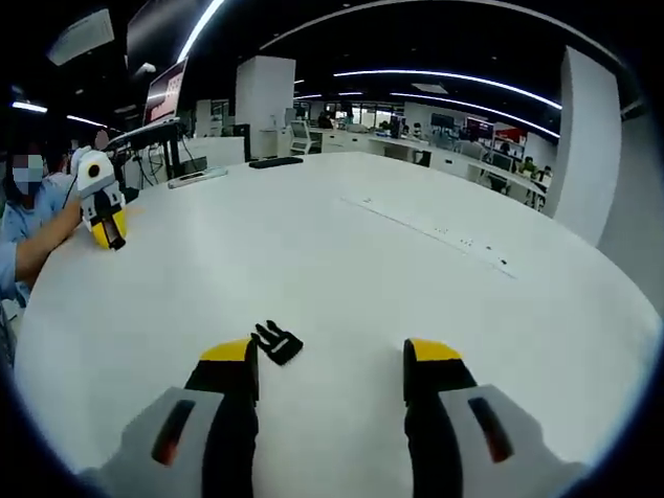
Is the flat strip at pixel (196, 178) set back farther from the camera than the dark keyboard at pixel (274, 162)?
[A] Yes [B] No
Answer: [B] No
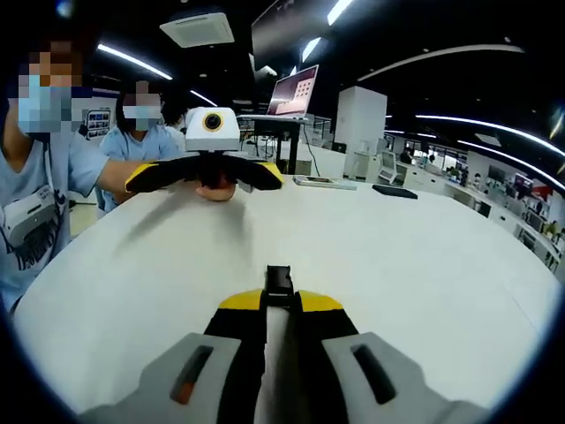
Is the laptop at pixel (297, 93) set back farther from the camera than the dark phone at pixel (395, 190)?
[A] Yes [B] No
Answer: [A] Yes
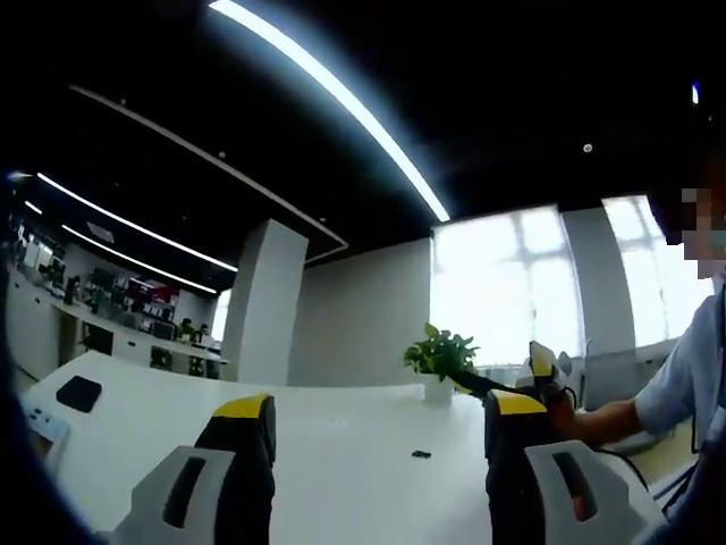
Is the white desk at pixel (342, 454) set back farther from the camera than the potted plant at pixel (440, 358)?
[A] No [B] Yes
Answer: [A] No
